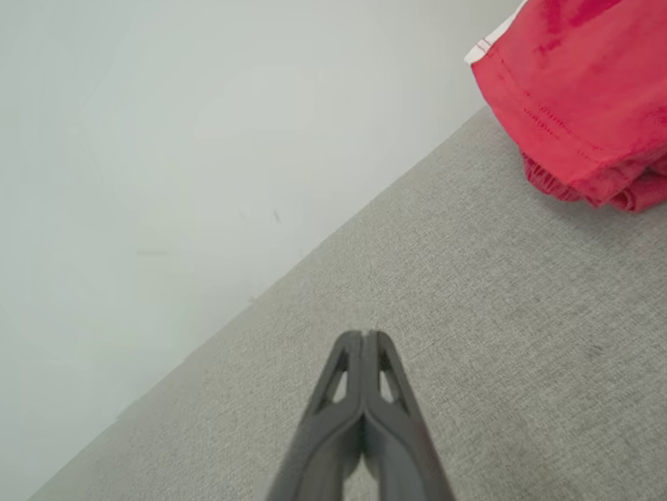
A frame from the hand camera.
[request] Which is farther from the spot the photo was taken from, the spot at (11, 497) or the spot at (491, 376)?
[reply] spot at (11, 497)
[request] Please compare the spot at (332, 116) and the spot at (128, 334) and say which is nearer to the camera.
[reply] spot at (332, 116)
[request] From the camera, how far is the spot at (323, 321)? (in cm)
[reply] 29.6
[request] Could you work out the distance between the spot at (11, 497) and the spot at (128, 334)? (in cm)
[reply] 45.9
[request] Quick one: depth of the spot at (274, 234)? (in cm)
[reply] 62.7
